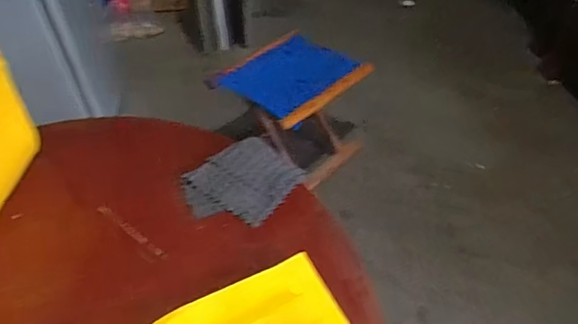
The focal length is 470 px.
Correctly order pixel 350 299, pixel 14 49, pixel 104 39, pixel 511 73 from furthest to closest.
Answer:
1. pixel 511 73
2. pixel 104 39
3. pixel 14 49
4. pixel 350 299

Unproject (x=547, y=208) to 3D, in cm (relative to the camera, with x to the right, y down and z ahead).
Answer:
(74.9, 13.5, 135.1)

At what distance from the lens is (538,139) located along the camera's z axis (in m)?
1.497

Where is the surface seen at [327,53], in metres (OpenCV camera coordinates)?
(0.099, -0.278, 1.197)

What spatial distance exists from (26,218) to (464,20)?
6.221 feet

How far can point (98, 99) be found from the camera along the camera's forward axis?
4.499 feet

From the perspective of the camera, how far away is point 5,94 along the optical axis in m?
0.565

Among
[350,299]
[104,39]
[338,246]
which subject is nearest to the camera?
[350,299]

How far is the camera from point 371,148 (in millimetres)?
1387

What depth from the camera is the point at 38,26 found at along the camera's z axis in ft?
3.912

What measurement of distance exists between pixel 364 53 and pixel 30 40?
1231mm

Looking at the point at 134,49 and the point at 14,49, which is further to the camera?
the point at 134,49

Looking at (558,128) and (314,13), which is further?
(314,13)

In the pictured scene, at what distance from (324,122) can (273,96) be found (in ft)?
0.948

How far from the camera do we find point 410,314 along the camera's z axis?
3.398ft

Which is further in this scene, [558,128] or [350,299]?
[558,128]

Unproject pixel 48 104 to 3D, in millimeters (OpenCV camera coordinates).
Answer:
(-674, -161, 1308)

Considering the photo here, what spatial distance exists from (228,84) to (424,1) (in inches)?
52.05

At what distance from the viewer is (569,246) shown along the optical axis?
1.268 meters

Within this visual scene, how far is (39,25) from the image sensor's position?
46.96 inches

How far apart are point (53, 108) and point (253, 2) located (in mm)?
804

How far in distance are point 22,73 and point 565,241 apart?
1535 millimetres

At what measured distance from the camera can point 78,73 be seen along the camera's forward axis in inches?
51.25
